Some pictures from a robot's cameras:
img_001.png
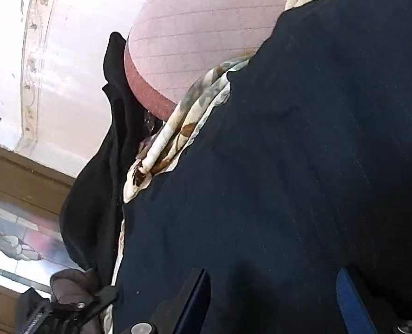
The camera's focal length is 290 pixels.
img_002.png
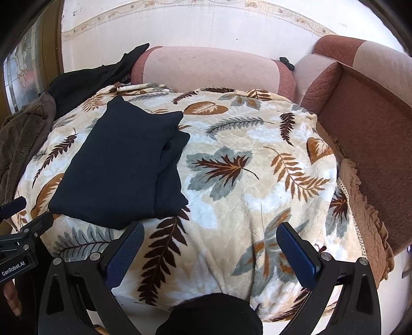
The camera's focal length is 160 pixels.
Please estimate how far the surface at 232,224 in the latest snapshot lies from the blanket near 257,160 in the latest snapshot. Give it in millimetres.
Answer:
166 millimetres
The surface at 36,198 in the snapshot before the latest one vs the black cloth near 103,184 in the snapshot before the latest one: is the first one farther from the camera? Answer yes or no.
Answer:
yes
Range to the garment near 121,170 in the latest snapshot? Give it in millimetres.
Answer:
203 millimetres
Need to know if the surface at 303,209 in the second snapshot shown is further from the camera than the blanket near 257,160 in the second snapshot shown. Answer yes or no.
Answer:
no
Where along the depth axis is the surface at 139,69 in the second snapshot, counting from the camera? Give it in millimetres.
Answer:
566 millimetres
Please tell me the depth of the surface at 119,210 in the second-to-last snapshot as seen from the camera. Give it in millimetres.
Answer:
586 millimetres
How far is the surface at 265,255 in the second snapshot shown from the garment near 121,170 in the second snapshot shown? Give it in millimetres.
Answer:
239 millimetres
